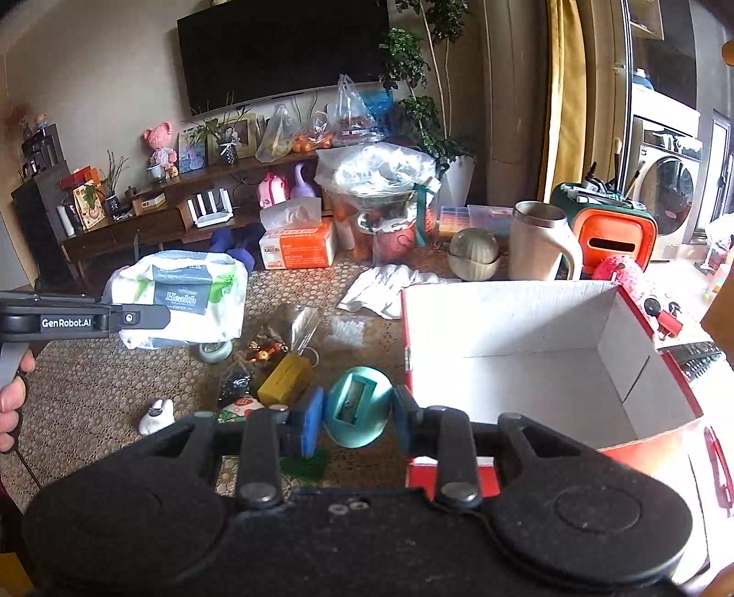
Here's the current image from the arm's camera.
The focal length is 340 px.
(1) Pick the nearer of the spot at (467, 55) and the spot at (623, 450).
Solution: the spot at (623, 450)
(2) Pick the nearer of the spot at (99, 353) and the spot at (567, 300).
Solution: the spot at (567, 300)
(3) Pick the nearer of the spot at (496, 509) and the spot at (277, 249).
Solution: the spot at (496, 509)
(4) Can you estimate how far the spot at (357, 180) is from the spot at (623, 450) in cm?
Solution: 49.2 centimeters
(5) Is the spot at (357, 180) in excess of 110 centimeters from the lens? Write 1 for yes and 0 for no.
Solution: 0
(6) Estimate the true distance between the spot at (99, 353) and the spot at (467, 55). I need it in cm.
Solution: 196.0 centimeters
